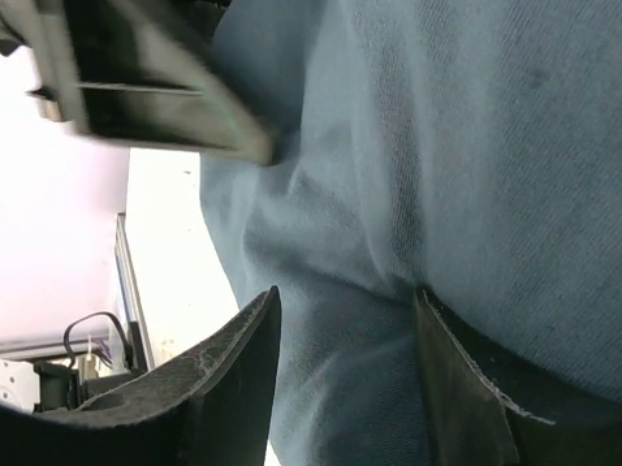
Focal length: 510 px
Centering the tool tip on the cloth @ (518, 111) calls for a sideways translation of 38 millimetres to the right.
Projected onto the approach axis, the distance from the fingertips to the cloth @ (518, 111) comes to 11 millimetres.
